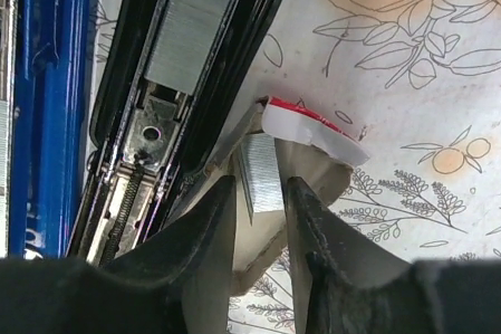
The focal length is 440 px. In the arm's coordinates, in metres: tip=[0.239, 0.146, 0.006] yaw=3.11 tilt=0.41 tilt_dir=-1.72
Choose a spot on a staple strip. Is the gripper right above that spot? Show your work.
Staple strip: pixel (260, 168)
Spot straight below the gripper: (260, 186)
Error right in the picture ~ 0.000 m
Error up in the picture ~ 0.008 m
Picture right, in the arm's axes = (cos(yaw), sin(yaw)) = (cos(3.11), sin(3.11)) = (-1.000, 0.032)
Picture up, in the arm's axes = (-sin(yaw), cos(yaw)) = (-0.032, -1.000)
Move = error right * picture right + error up * picture up = 0.000 * (-1.000, 0.032) + 0.008 * (-0.032, -1.000) = (0.000, -0.008) m
Goal = tip + move = (0.239, 0.146) + (0.000, -0.008) = (0.239, 0.138) m
Distance to move = sqrt(0.000**2 + (-0.008)**2) = 0.008 m
Lined up (within 0.02 m)? 0.008 < 0.02, so yes
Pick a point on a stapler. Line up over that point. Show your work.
Stapler: pixel (58, 60)
Spot straight below the gripper: (260, 186)
Error right in the picture ~ -0.055 m
Error up in the picture ~ 0.048 m
Picture right, in the arm's axes = (cos(yaw), sin(yaw)) = (cos(3.11), sin(3.11)) = (-1.000, 0.032)
Picture up, in the arm's axes = (-sin(yaw), cos(yaw)) = (-0.032, -1.000)
Move = error right * picture right + error up * picture up = -0.055 * (-1.000, 0.032) + 0.048 * (-0.032, -1.000) = (0.053, -0.050) m
Goal = tip + move = (0.239, 0.146) + (0.053, -0.050) = (0.292, 0.096) m
Distance to move = sqrt(0.053**2 + (-0.050)**2) = 0.073 m
Lined up to begin with (within 0.02 m)? 0.073 >= 0.02, so no
